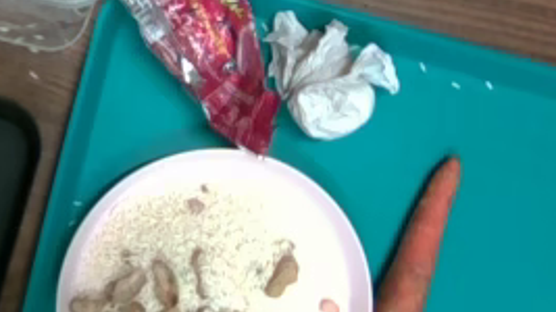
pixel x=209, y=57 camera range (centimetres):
38.9
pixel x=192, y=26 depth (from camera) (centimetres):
38.6
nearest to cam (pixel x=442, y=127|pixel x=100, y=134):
pixel x=100, y=134
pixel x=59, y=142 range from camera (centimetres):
38.9
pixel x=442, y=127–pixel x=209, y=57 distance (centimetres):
16.0
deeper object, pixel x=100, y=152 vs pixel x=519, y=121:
pixel x=519, y=121
